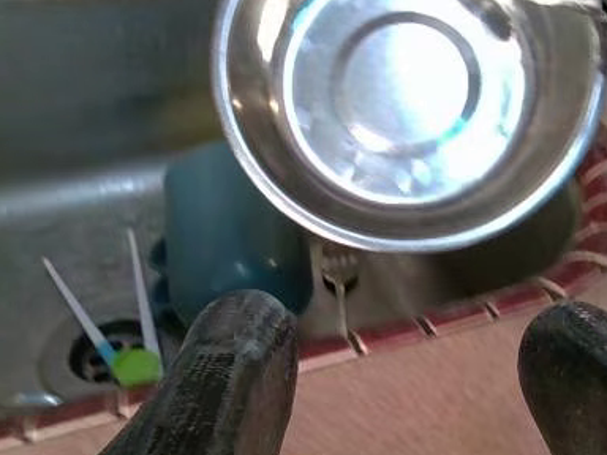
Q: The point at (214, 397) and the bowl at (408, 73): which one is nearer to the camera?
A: The point at (214, 397) is nearer the lens.
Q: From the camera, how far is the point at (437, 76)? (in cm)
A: The point at (437, 76) sits about 26.4 cm away.
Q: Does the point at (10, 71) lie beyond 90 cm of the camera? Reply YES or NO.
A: NO
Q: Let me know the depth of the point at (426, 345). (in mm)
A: That's 160 mm.
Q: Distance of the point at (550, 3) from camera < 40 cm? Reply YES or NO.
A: YES
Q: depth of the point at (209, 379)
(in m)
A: Roughly 0.072 m from the viewpoint.
